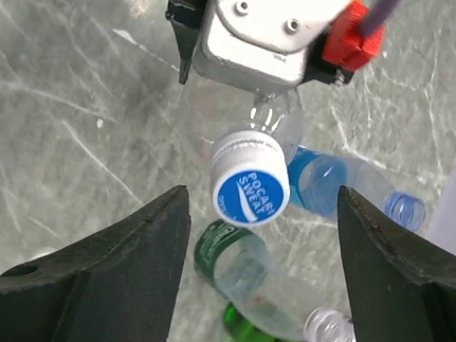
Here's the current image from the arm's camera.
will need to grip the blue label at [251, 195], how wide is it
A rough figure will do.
approx. 1 inch
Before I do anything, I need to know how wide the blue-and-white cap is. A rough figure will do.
approx. 1 inch
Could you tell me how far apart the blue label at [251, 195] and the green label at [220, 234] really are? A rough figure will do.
approx. 11 inches
